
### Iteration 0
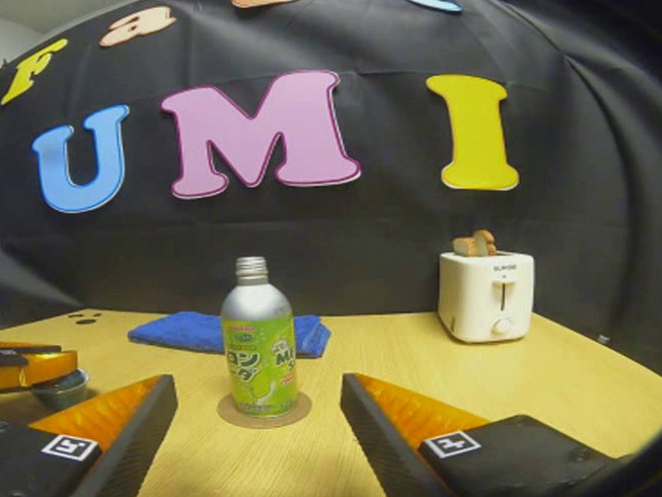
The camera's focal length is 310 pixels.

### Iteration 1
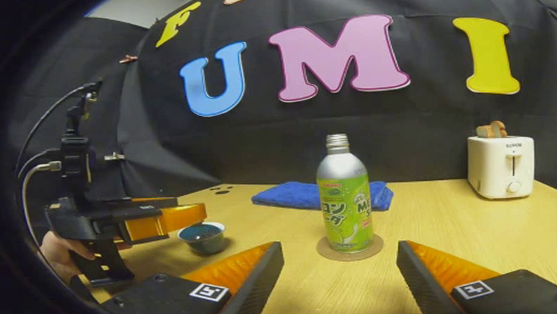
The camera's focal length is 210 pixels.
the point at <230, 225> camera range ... 41.0 centimetres
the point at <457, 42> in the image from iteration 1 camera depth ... 32.1 centimetres
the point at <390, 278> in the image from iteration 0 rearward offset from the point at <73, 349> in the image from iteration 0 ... 25.1 centimetres
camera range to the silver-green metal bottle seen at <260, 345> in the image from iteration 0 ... 24.2 centimetres
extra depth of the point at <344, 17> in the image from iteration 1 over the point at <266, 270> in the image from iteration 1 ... 34.4 centimetres
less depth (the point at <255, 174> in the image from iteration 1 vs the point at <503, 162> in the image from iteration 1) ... the point at <503, 162> in the image from iteration 1
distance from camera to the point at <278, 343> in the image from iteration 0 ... 25.3 centimetres
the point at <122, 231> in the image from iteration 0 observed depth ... 55.7 centimetres
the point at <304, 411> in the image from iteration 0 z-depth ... 26.9 centimetres
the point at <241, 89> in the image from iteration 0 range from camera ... 51.2 centimetres
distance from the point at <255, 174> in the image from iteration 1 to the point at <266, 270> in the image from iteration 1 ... 64.2 centimetres
